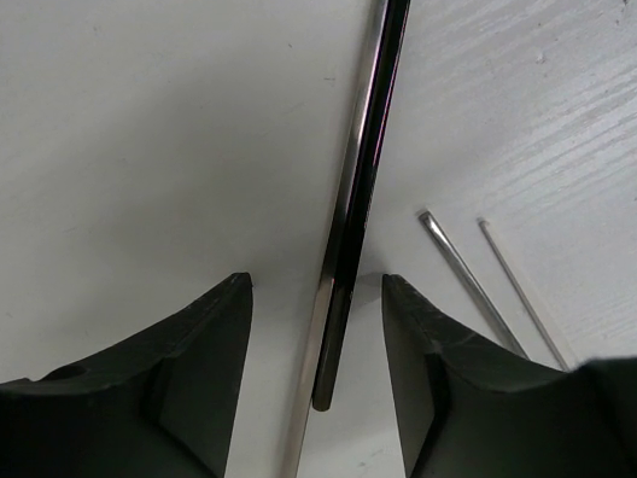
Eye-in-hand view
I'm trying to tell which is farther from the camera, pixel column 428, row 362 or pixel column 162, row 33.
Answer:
pixel column 162, row 33
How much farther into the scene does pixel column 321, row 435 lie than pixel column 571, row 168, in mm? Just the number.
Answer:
51
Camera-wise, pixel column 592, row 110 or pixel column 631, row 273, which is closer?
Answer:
pixel column 592, row 110
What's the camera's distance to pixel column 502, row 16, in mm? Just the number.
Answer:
117
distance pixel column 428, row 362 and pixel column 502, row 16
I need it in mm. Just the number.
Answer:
90
